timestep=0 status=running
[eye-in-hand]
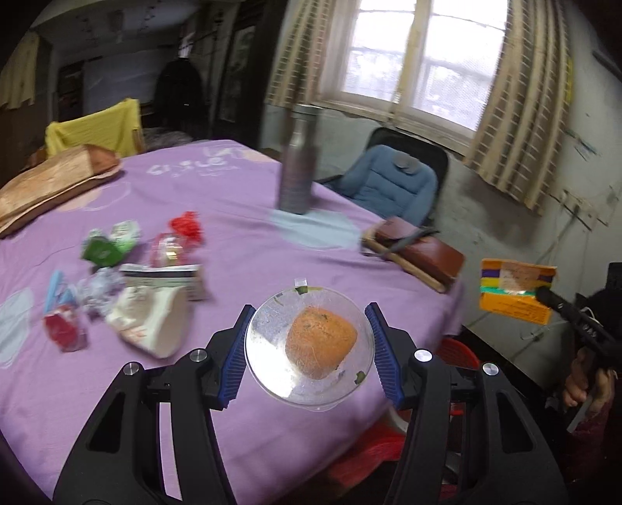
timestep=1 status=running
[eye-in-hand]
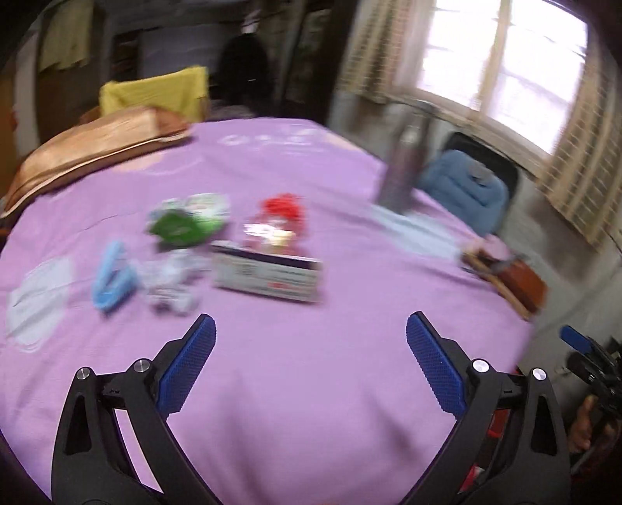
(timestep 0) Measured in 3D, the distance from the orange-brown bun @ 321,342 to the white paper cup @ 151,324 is 18.0 cm.
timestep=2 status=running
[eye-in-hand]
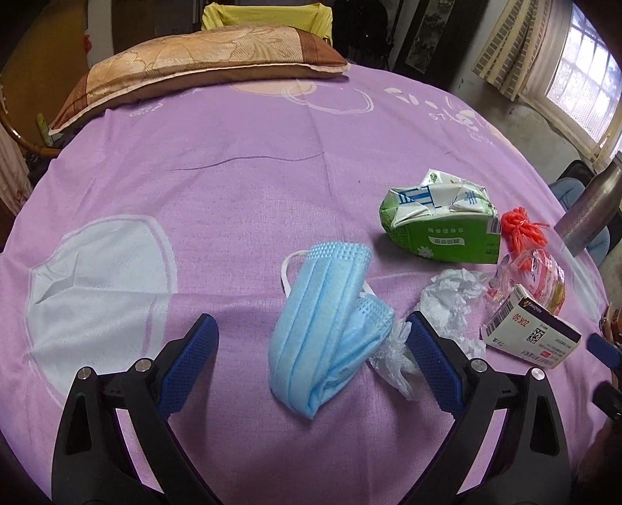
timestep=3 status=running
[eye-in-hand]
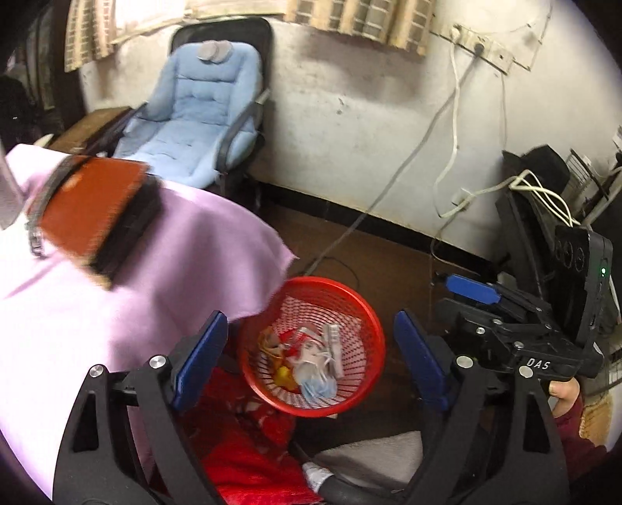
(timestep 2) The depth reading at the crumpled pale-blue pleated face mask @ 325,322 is 8.9 cm.
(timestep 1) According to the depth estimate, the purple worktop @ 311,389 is 17.7 cm from the camera.
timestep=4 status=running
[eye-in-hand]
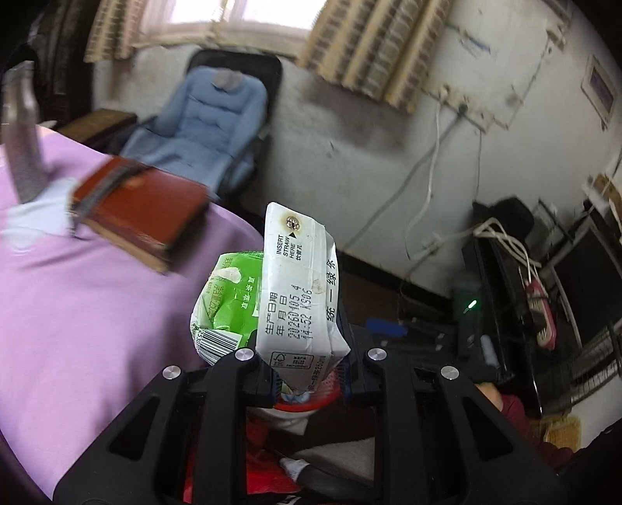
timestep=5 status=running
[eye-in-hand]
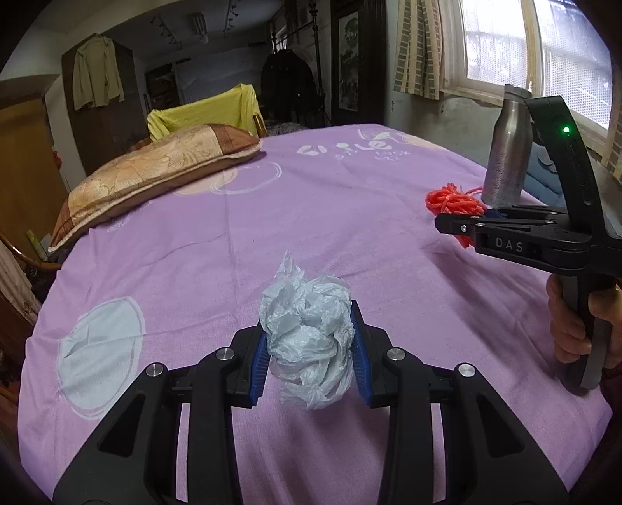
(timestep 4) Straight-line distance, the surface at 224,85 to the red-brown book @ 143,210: 79.9 cm.
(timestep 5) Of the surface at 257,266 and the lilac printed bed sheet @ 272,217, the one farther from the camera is the lilac printed bed sheet @ 272,217.
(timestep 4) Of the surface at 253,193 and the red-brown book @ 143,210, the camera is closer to the red-brown book @ 143,210.
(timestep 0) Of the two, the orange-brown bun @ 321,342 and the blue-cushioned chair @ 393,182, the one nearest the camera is the orange-brown bun.
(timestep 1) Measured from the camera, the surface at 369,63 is 104.7 cm away.
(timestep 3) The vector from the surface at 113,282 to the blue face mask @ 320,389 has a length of 32.5 cm.
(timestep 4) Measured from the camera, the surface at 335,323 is 8.9 cm away.
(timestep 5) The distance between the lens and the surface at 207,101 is 95.5 cm.
